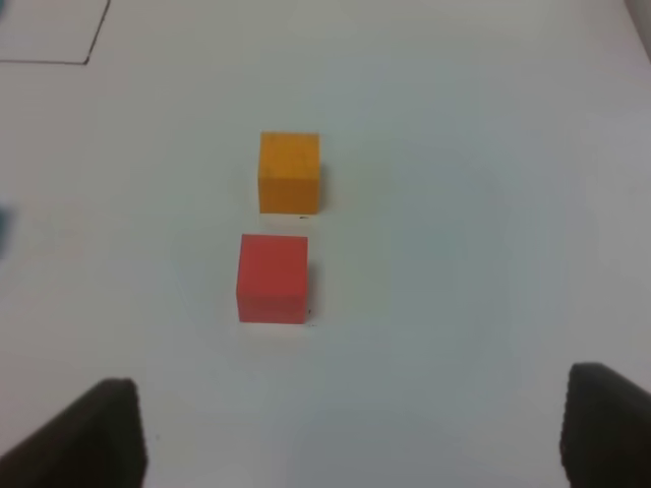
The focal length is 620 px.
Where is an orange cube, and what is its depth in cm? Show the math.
Position in the image: (288, 172)
Edge pixels: (288, 133), (288, 212)
Size in pixels = 212 − 133 = 79 px
True size ≈ 5.5 cm
Depth = focal length × true size ÷ size in pixels = 620 × 5.5 ÷ 79 = 43.2 cm
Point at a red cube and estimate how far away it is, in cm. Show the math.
Position in the image: (272, 275)
Edge pixels: (270, 322), (274, 236)
Size in pixels = √((274 − 270)² + (322 − 236)²) = 86 px
True size ≈ 5.4 cm
Depth = focal length × true size ÷ size in pixels = 620 × 5.4 ÷ 86 = 38.9 cm
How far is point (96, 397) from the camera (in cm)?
10.7
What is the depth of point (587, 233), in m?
0.454
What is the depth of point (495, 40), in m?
0.594
